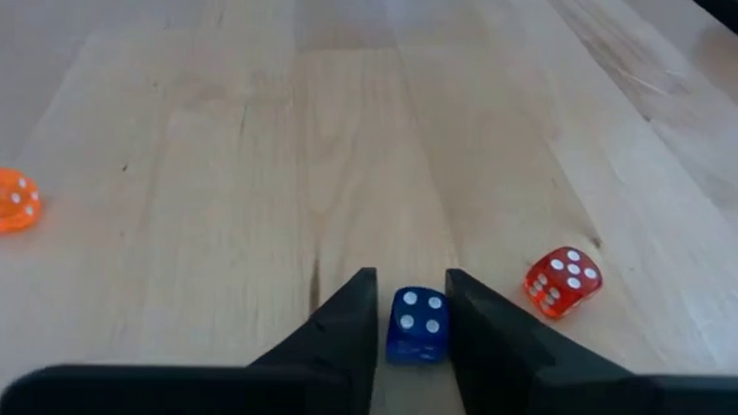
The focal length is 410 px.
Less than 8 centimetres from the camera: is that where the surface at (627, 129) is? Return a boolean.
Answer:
false
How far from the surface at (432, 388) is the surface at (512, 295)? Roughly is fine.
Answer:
4 centimetres
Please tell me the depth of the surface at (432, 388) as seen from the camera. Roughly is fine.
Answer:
10 centimetres
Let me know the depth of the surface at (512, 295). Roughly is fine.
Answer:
12 centimetres
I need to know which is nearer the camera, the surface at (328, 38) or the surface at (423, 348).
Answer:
the surface at (423, 348)
